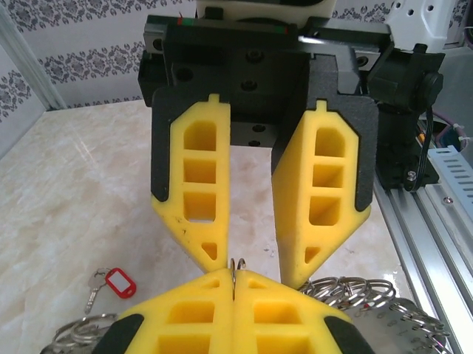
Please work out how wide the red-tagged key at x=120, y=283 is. around 2.1 centimeters
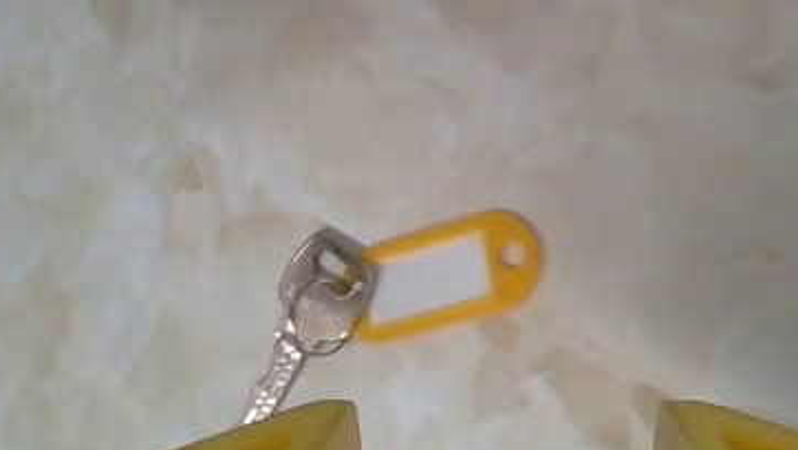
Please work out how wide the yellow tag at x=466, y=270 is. around 2.2 centimeters
